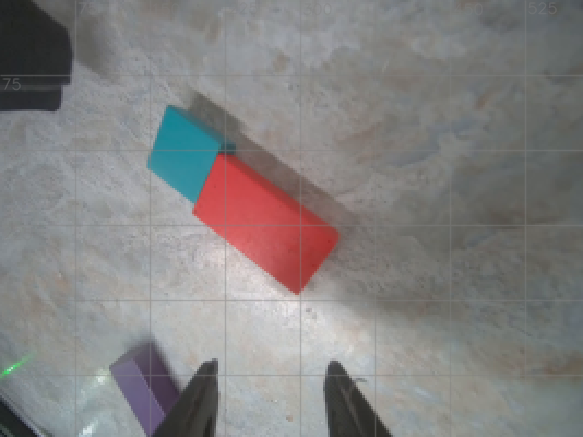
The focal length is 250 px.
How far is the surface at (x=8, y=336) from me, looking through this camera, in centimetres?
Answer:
The camera is separated from the surface at (x=8, y=336) by 20.3 centimeters.
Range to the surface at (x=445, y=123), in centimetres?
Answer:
Seen from the camera, the surface at (x=445, y=123) lies at a depth of 10.0 centimeters.
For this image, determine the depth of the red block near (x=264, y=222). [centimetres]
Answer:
The red block near (x=264, y=222) sits 10.6 centimeters from the camera.
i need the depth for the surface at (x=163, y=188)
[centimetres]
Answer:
The surface at (x=163, y=188) lies at roughly 13.5 centimeters from the camera.
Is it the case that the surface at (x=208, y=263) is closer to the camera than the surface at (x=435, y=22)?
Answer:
no
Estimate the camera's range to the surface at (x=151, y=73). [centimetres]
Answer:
Along the camera's viewing axis, the surface at (x=151, y=73) is 12.4 centimeters out.
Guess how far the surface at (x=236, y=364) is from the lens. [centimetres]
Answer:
The depth of the surface at (x=236, y=364) is 14.5 centimeters.
